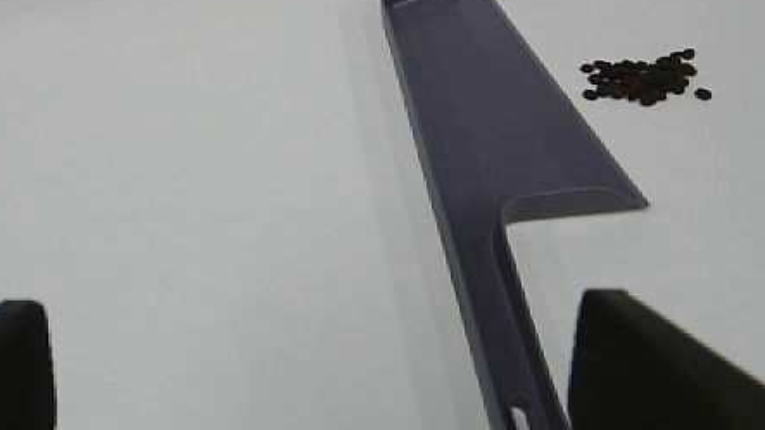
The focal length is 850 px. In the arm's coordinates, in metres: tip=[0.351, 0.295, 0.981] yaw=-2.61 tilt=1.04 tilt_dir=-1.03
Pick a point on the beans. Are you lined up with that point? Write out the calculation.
Beans: at (643, 76)
Where the gripper would land, going straight down: below the image
Offset right in the image ≈ 0.200 m
Offset up in the image ≈ 0.289 m
Image right, in the arm's axes = (cos(yaw), sin(yaw)) = (cos(-2.61), sin(-2.61)) = (-0.862, -0.507)
Image up, in the arm's axes = (-sin(yaw), cos(yaw)) = (0.507, -0.862)
Move = offset right * image right + offset up * image up = 0.200 * (-0.862, -0.507) + 0.289 * (0.507, -0.862) = (-0.026, -0.351) m
Target = tip + move = (0.351, 0.295) + (-0.026, -0.351) = (0.325, -0.056) m
Length of the move = sqrt((-0.026)^2 + (-0.351)^2) = 0.352 m
Lined up (within 0.02 m)? 0.352 >= 0.02, so no
